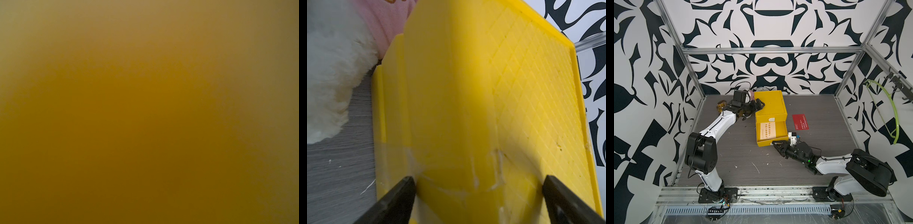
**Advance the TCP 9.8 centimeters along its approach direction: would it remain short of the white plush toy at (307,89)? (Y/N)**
N.

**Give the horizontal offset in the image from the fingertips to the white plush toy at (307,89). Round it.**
15 centimeters to the left.

